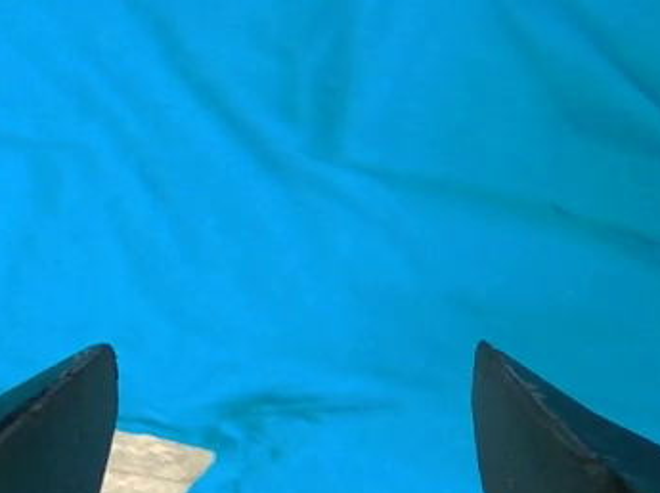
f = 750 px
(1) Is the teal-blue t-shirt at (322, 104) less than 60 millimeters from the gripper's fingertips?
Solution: no
